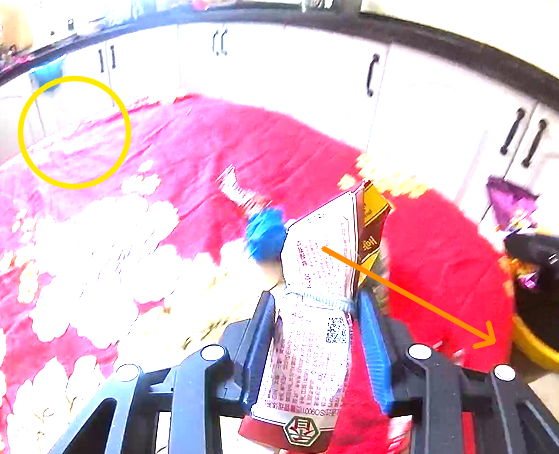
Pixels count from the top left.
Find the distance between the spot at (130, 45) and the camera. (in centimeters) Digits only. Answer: 112.4
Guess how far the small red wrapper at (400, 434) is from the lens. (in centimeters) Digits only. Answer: 12.5
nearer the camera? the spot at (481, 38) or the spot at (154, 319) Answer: spot at (154, 319)
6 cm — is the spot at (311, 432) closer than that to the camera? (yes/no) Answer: No.
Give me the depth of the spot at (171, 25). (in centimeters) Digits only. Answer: 121.5
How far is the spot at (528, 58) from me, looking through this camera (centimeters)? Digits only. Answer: 63.4
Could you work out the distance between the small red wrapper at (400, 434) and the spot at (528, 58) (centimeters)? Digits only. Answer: 126.1
